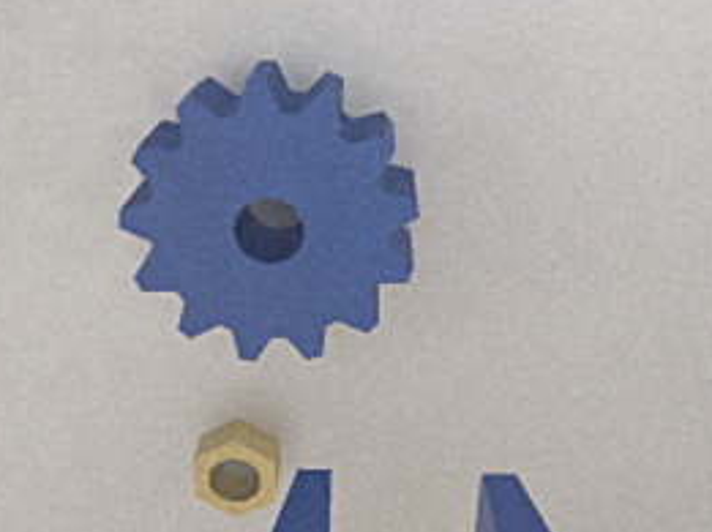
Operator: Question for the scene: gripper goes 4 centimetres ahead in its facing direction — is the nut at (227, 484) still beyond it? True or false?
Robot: True
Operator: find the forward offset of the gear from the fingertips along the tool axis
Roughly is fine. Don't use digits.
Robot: Six centimetres
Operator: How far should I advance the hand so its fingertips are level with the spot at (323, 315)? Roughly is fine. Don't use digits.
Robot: Five centimetres
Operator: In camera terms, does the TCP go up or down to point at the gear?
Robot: Up
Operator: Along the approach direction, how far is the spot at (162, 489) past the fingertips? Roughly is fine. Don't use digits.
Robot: Eight centimetres
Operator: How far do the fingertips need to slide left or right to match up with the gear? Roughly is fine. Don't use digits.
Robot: Left three centimetres
